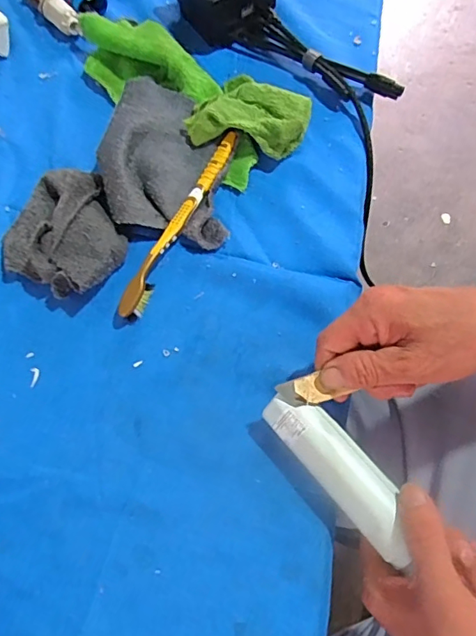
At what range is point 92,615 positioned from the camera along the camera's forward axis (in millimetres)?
314

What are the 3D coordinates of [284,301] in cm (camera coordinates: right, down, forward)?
(3.6, -1.2, 38.0)

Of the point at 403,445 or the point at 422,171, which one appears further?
the point at 422,171

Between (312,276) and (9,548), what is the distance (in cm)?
28.6

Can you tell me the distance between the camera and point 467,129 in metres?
1.175

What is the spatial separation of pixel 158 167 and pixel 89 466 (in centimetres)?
24.2

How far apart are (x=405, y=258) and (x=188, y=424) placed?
2.758 feet

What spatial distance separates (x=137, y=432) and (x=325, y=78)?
1.147ft

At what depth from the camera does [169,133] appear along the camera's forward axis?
433mm

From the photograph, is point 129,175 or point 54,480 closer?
point 54,480

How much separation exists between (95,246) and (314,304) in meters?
0.174

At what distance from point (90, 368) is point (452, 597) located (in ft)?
0.922

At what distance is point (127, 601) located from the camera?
1.034ft

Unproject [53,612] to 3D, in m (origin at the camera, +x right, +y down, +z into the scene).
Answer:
(-0.118, 0.188, 0.317)

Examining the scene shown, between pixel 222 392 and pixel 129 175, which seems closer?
pixel 222 392

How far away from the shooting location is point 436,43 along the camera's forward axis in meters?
1.282

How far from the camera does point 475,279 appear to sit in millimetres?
1024

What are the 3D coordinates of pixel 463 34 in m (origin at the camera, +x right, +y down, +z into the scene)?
(0.597, -0.748, 1.291)

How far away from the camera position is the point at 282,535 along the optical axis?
1.052 feet

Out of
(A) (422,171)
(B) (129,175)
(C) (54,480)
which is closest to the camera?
(C) (54,480)

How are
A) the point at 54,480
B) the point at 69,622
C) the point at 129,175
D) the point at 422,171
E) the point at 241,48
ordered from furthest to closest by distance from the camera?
the point at 422,171, the point at 241,48, the point at 129,175, the point at 54,480, the point at 69,622

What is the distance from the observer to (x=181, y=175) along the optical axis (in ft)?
1.383

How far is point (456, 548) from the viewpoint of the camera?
288 millimetres
